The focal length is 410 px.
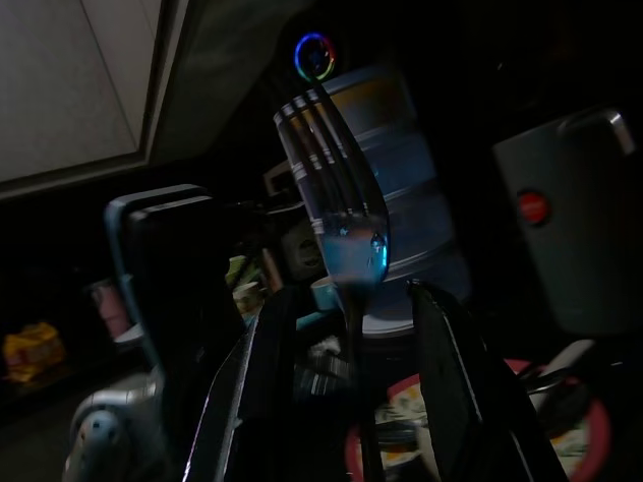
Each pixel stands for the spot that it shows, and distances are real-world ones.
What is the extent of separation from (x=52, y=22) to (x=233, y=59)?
63.2 centimetres

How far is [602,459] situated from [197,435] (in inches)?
12.54

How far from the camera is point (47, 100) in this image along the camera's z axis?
1.10m

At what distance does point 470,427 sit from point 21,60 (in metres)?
1.37

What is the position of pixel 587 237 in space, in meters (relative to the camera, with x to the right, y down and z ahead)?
(0.275, -0.004, 0.424)

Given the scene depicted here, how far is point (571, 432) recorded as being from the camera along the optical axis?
318mm

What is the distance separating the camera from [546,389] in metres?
0.35

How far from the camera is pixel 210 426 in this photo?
0.07 meters

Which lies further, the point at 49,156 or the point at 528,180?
the point at 49,156

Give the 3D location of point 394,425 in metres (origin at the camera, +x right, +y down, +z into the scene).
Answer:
(0.070, 0.177, 0.398)

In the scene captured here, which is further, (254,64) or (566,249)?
(254,64)

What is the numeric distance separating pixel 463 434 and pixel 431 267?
0.59 m

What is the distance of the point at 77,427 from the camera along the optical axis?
265 millimetres

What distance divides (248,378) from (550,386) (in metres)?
0.36

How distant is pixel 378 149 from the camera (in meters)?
0.64

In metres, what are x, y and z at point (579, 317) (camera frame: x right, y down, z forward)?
(0.285, 0.085, 0.455)

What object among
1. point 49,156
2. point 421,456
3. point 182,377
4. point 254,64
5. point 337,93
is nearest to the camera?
point 182,377

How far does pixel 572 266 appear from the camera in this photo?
441mm

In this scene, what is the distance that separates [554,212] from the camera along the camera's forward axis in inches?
17.08

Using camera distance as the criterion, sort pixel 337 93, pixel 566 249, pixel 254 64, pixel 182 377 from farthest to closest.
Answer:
pixel 254 64, pixel 337 93, pixel 566 249, pixel 182 377

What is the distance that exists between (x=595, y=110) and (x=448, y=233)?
0.942ft

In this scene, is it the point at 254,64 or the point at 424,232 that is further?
the point at 254,64

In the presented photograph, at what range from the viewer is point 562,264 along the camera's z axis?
449 mm
